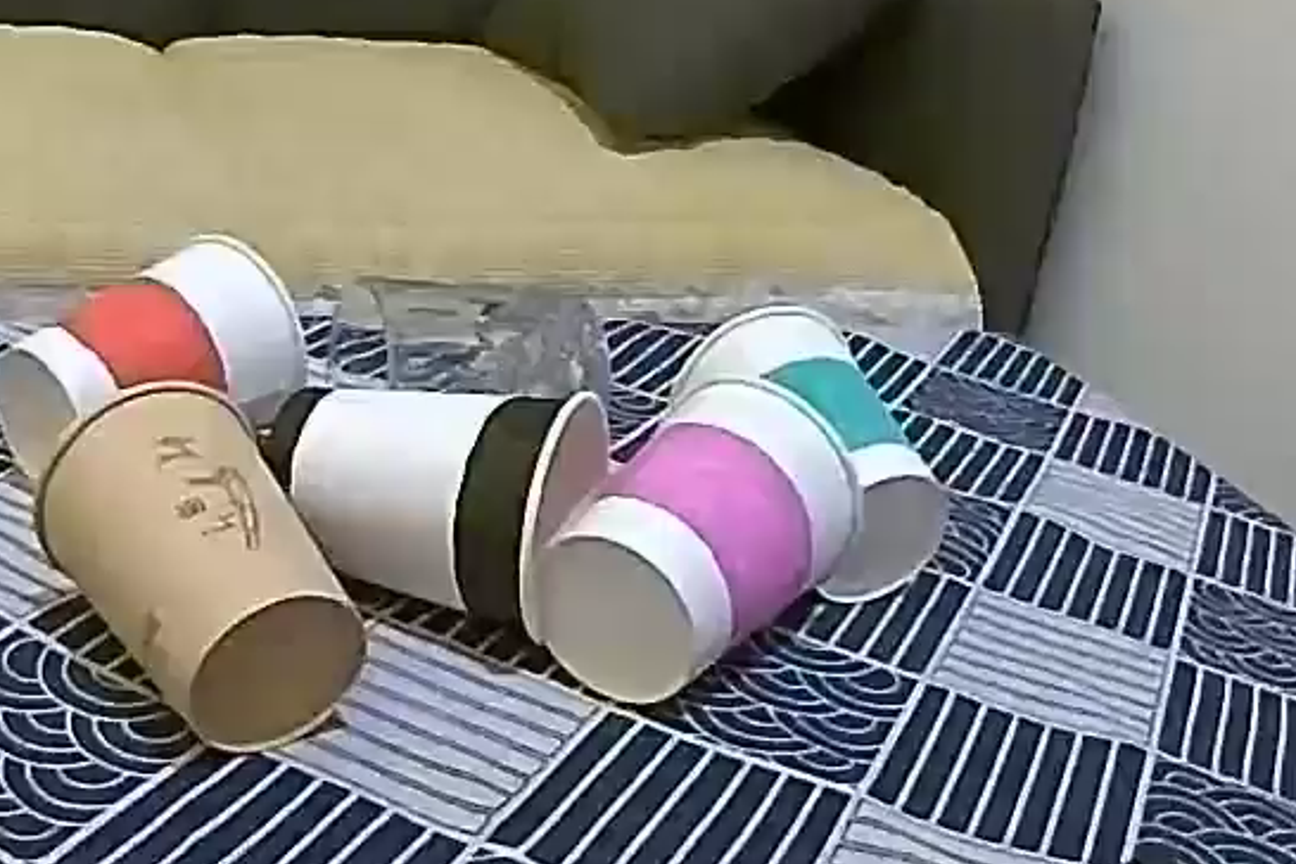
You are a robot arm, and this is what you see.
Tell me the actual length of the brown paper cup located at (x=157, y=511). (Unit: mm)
103 mm.
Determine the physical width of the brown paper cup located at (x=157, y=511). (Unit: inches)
2.1 in.
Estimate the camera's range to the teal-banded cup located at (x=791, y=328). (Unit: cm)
51.6 cm.
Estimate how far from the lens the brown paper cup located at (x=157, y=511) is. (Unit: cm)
36.2 cm.
